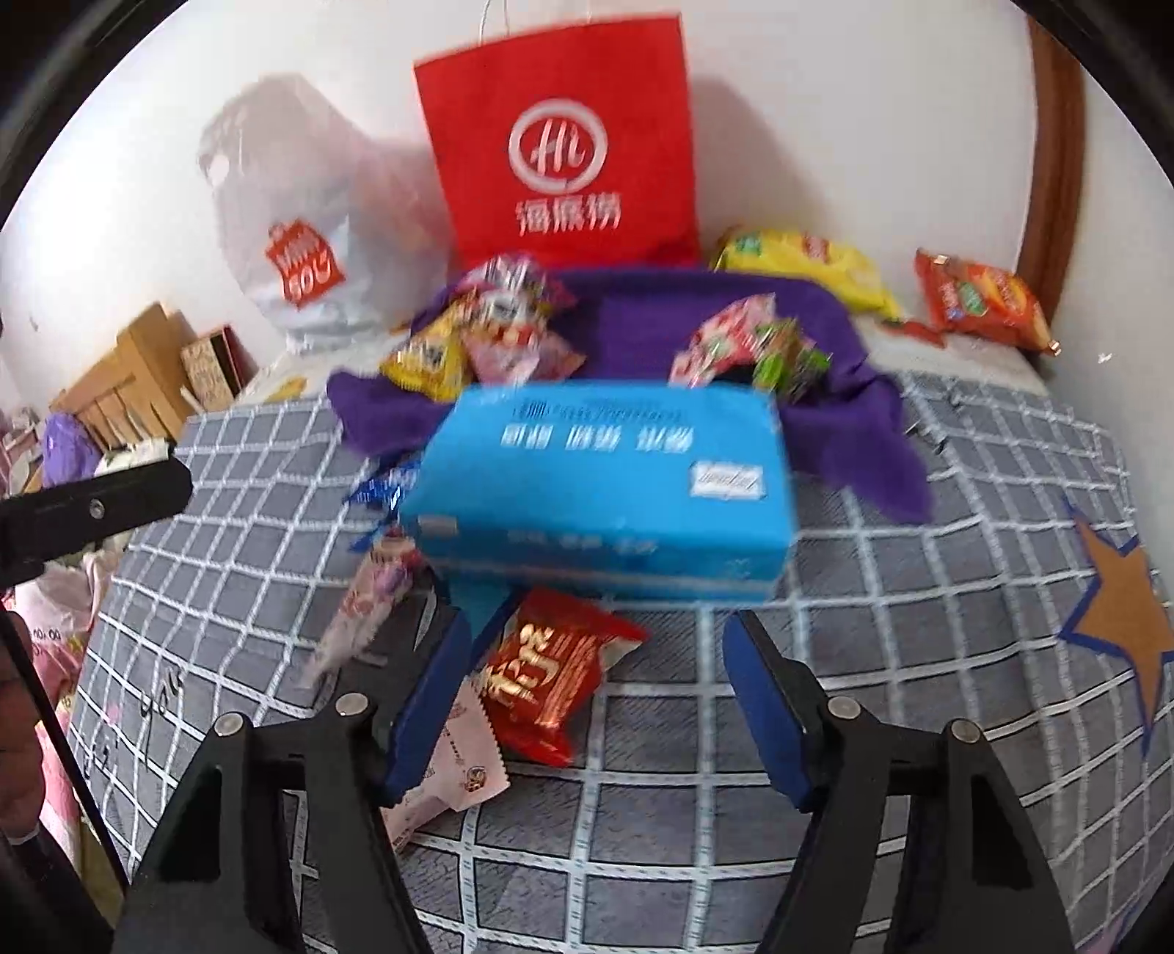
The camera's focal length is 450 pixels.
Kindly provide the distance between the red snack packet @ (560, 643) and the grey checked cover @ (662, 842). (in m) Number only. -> 0.085
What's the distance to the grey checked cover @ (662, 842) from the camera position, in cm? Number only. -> 12.3
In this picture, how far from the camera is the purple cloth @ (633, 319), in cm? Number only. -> 35.5
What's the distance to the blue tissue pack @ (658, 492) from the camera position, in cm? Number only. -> 16.2
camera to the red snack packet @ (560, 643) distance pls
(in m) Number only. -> 0.163
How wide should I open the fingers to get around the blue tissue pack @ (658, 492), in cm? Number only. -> 9.5
